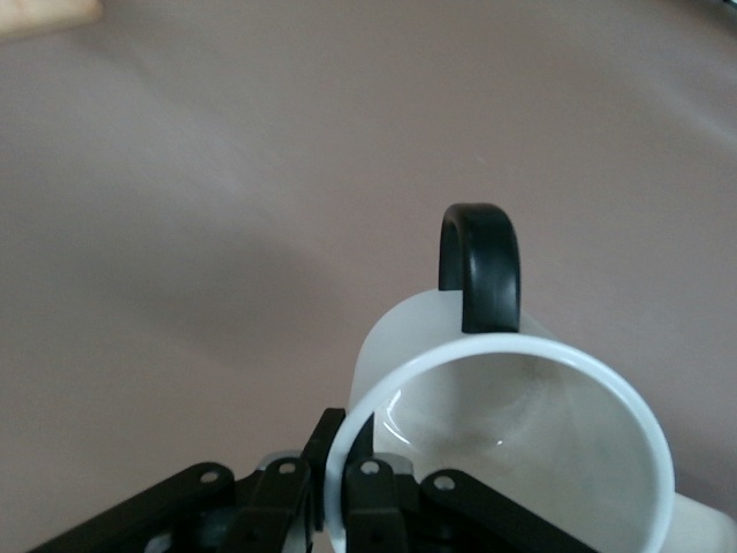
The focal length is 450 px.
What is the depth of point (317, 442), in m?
0.136
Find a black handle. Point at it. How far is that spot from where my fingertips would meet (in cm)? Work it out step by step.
Where the fingertips would meet: at (344, 450), depth ≈ 16.4 cm
Black handle: at (479, 252), depth ≈ 12.3 cm
Forward = object depth - fingertip depth = 12.3 - 16.4 = -4.1 cm
Right of the fingertips ≈ 4.0 cm
Down from the fingertips ≈ -7.0 cm
Straight-line distance = √(forward² + right² + down²) = √((-4.1)² + 4.0² + (-7.0)²) = 9.0 cm
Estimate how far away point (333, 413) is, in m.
0.157
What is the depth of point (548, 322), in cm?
42.5
